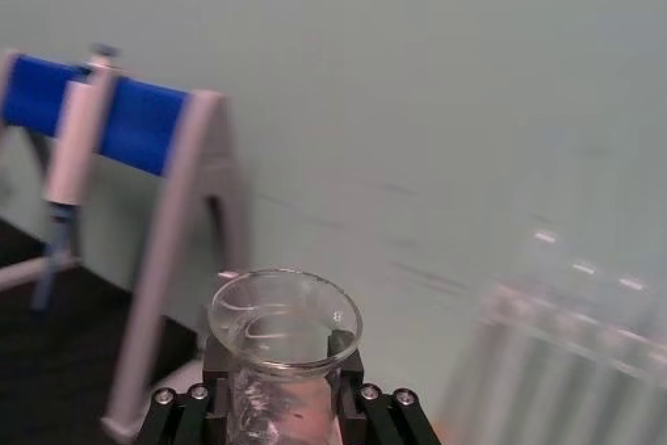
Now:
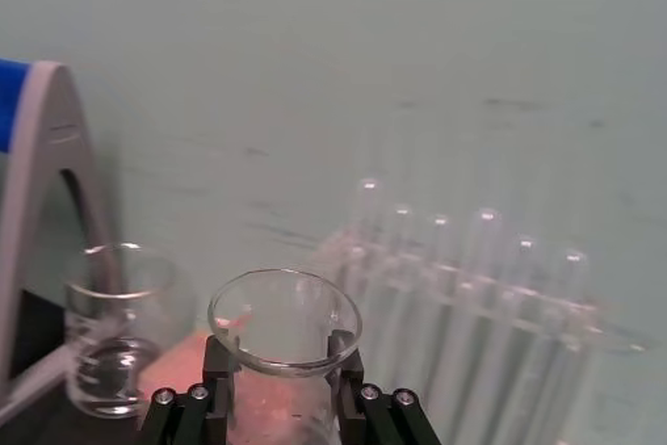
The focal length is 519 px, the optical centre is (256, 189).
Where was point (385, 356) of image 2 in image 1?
[539, 420]
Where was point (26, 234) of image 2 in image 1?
[174, 256]
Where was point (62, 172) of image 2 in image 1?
[208, 199]
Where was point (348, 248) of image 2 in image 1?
[508, 300]
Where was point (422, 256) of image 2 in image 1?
[596, 318]
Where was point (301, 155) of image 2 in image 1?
[457, 196]
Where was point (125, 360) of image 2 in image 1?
hidden
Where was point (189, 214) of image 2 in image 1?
[327, 247]
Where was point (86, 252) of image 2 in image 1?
[222, 277]
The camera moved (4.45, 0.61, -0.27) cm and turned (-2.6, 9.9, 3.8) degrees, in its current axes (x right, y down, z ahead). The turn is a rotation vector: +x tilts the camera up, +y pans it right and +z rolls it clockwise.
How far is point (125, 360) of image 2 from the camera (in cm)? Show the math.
In image 1: hidden, so can't triangulate
Depth by eye ≈ 40.2 cm
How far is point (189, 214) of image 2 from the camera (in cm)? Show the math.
In image 1: (327, 247)
Lens distortion: small
Corrected for the turn = (327, 247) rotated by (2.6, -9.9, -3.8) degrees = (240, 221)
Shift in x = 240 - 189 = 51 px
Pixels from centre = 240 - 256 = -16 px
Depth = (focal length × move right - pixels from centre × move ahead) / shift = (519 × 4.45 - (-16) × (-0.27)) / 51 = (2309.55 - 4.32) / 51 = 2305.23 / 51 = 45.2 cm
